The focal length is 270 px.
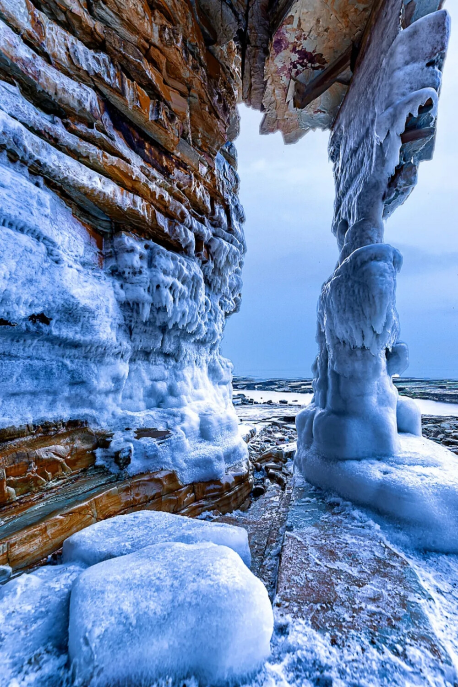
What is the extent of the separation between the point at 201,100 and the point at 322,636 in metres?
5.76

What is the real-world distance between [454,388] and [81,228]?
34.1 metres

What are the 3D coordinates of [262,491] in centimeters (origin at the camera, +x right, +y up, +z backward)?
(50, -224, -403)

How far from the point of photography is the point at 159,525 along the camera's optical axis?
6.13 feet

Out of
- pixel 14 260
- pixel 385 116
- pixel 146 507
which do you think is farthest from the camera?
pixel 385 116

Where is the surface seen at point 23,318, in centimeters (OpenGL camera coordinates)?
(-157, 19, -204)

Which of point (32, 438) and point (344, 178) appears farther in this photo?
point (344, 178)

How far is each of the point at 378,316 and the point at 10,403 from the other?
12.0 ft

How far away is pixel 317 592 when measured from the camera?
156cm

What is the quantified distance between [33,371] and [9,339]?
1.01ft

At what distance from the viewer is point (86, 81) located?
2.61 metres

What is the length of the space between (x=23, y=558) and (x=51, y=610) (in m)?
0.74

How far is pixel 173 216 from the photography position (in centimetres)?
359

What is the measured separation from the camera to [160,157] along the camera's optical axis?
3.44m

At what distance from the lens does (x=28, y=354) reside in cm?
218

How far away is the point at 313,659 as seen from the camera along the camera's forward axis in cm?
116

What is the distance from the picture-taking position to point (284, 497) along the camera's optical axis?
3443 millimetres

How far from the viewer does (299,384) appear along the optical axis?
37406 mm

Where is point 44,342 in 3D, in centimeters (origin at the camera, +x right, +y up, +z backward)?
(-158, 1, -228)

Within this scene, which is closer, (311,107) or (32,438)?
(32,438)

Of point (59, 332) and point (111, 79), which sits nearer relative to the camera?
point (59, 332)

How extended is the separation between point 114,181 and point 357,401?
3.77 meters

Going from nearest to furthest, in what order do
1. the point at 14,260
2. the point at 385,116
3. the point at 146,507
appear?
the point at 14,260, the point at 146,507, the point at 385,116
